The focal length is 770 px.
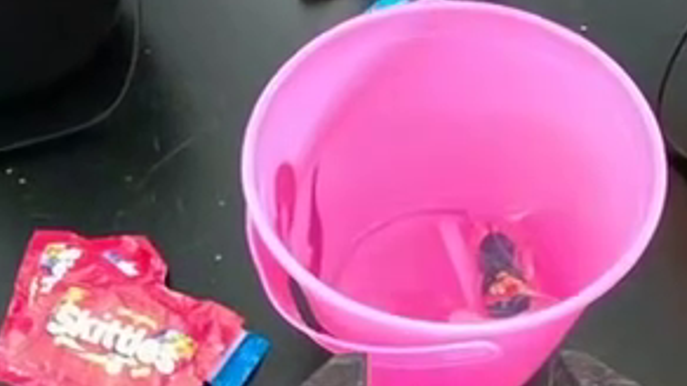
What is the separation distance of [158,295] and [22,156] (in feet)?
0.465

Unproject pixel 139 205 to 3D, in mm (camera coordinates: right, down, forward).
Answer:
(-105, 8, 405)

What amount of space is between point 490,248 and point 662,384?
0.099 metres

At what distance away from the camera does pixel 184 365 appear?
12.70 inches

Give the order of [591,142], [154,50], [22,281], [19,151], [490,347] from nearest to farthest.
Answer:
[490,347] < [591,142] < [22,281] < [19,151] < [154,50]

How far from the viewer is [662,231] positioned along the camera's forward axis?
1.216 feet

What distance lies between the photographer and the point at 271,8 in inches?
19.25

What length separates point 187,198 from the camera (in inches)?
15.95

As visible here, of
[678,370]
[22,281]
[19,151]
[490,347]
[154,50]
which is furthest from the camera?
[154,50]

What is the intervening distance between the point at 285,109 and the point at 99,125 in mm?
187

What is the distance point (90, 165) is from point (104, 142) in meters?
0.017

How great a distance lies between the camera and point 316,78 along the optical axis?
30.2cm

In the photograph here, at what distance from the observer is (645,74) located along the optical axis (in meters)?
0.434

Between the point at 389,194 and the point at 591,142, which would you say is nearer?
the point at 591,142

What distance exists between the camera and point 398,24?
30.8 cm

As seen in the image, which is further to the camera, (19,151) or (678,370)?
(19,151)

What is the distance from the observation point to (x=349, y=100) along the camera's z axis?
0.319 meters

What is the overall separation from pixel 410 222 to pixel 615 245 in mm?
122

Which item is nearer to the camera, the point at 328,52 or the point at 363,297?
the point at 328,52

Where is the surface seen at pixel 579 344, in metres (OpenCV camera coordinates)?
(0.109, 0.070, 0.339)

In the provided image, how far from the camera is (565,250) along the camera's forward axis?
32.8 centimetres

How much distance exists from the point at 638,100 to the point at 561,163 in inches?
2.39

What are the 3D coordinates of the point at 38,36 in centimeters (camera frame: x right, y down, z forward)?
(-15.3, -7.8, 40.3)
